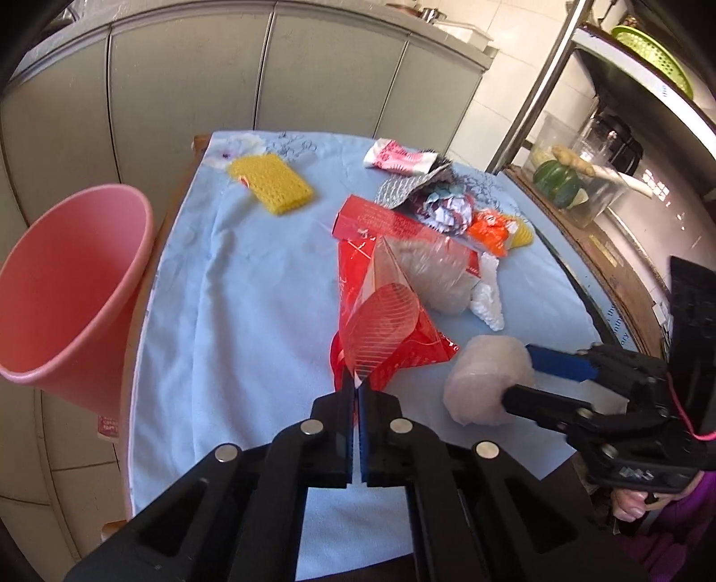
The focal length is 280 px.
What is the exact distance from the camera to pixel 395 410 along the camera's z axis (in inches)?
3.58

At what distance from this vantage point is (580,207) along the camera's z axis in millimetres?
382

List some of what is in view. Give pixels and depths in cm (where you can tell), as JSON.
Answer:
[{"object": "red box", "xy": [381, 222], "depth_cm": 22.9}, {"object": "red plastic bag", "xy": [385, 327], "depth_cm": 12.3}, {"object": "blue cloth", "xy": [246, 314], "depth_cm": 17.1}, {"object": "pink bin", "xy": [67, 291]}]

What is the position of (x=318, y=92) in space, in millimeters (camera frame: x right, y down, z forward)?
(-103, -580, 586)

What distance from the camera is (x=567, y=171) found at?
0.349 meters

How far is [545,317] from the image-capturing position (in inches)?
10.35

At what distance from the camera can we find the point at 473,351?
0.156m

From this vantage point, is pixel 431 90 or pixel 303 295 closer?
pixel 303 295

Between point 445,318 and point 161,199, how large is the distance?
0.808 metres

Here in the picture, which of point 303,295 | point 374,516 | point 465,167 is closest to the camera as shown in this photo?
point 374,516

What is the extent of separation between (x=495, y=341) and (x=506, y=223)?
0.593 feet

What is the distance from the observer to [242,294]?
17.8 centimetres

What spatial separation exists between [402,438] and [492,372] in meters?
0.092

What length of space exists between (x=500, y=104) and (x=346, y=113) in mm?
569

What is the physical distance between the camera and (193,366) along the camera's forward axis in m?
0.137

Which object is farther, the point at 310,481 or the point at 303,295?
the point at 303,295

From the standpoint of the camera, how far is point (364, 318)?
0.120 m

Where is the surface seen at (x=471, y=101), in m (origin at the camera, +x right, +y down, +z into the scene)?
(0.445, -0.784, 0.788)
